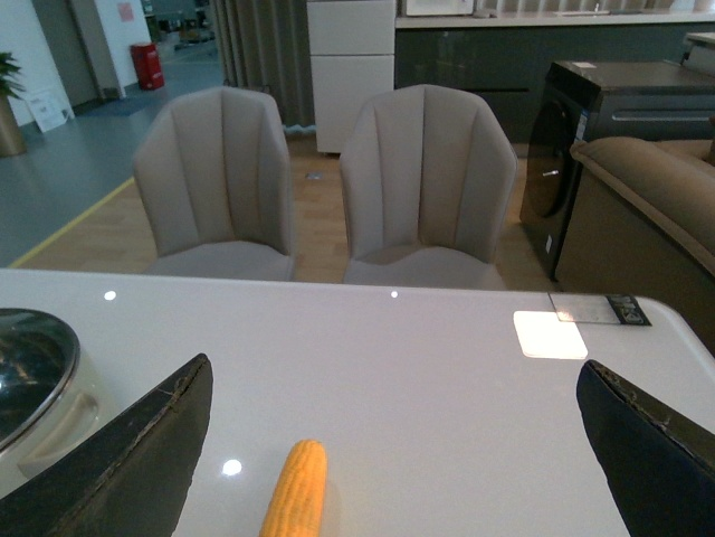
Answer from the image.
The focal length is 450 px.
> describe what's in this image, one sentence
A robot gripper's two dark fingers reach over a white table with an orange, corn-like object and a lidded pot on it, with two grey chairs behind and a kitchen-like area in the background.
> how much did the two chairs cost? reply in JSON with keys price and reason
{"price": null, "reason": "can't tell the price from a photo"}
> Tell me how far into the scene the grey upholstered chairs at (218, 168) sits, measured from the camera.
Somewhere near 131.4 cm.
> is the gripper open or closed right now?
The gripper is open, with its two dark fingers wide apart.
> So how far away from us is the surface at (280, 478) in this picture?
Estimated at 40.8 cm.
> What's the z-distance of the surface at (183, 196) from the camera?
134.8 cm.
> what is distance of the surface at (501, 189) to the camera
The camera is 114.0 cm from the surface at (501, 189).
